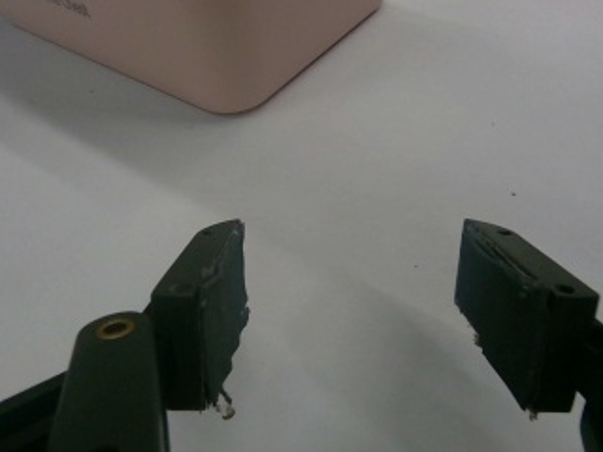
spatial distance the box at column 202, row 46 to the surface at column 51, row 70 = 11.5cm
spatial distance the surface at column 494, row 243 to the surface at column 125, row 306 = 11.0cm
spatial distance the surface at column 315, row 422 to the surface at column 522, row 287 = 6.6cm
